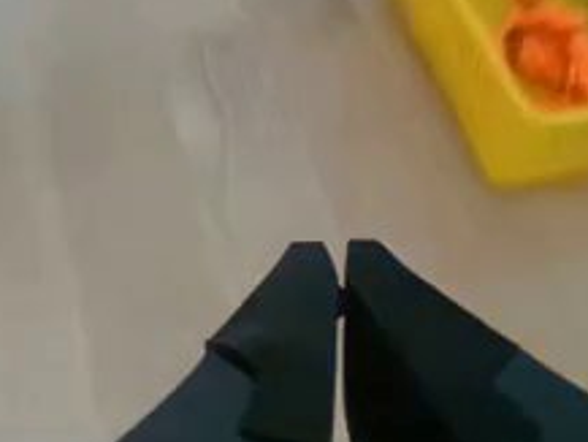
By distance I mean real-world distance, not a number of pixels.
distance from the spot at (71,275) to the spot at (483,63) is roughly 161 mm
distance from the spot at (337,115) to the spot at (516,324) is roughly 106 mm
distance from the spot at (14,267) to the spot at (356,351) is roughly 225 mm
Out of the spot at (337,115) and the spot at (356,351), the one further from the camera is the spot at (337,115).
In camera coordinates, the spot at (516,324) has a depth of 308 mm.
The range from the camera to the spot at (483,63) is 312 mm.
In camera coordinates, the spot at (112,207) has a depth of 312 mm.
